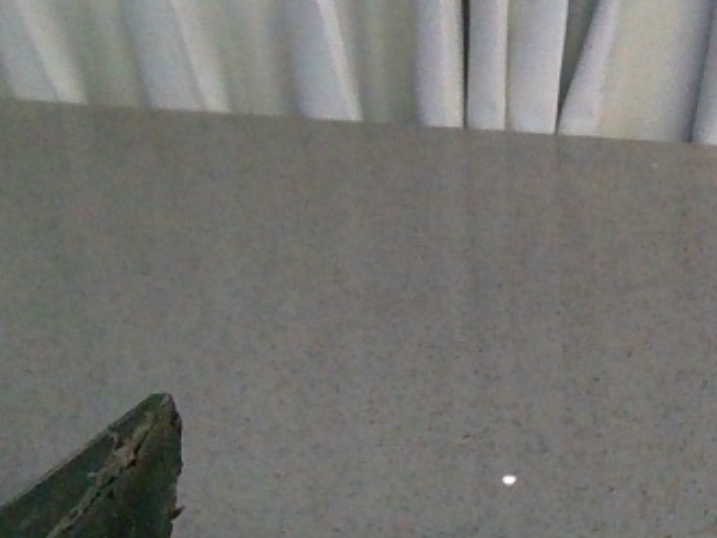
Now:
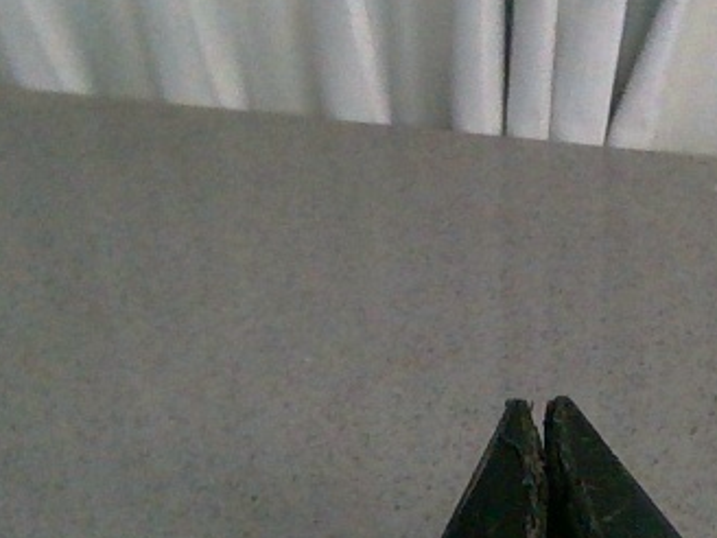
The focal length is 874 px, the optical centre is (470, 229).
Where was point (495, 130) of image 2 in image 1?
[456, 123]
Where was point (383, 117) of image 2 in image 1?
[355, 115]
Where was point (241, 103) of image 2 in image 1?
[225, 108]
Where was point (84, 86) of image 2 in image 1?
[78, 96]
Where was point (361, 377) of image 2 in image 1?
[338, 323]
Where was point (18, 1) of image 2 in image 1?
[16, 15]
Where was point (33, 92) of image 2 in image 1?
[31, 103]
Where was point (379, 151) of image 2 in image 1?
[351, 143]
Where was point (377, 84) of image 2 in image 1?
[348, 87]
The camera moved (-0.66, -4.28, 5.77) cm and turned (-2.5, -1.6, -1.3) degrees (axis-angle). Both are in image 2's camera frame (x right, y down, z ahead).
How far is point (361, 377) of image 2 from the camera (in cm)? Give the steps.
In image 1: (338, 323)
Lens distortion: small
Corrected for the turn = (338, 323) rotated by (2.5, 1.6, 1.3) degrees = (362, 282)
Disparity in y = 282 - 377 = -95 px
Pixels from centre = 282 - 229 = 53 px
Depth = (focal length * move down - pixels from centre * move ahead) / disparity = (874 * (-4.28) - 53 * 5.77) / (-95) = (-3740.72 - 305.81) / (-95) = -4046.53 / (-95) = 42.6 cm
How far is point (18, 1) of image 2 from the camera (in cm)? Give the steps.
In image 1: (16, 15)
Lens distortion: small
Corrected for the turn = (16, 15) rotated by (2.5, 1.6, 1.3) degrees = (47, -33)
Disparity in y = -33 - 1 = -34 px
Pixels from centre = -33 - 229 = -262 px
Depth = (focal length * move down - pixels from centre * move ahead) / disparity = (874 * (-4.28) - (-262) * 5.77) / (-34) = (-3740.72 - (-1511.74)) / (-34) = -2228.98 / (-34) = 65.6 cm
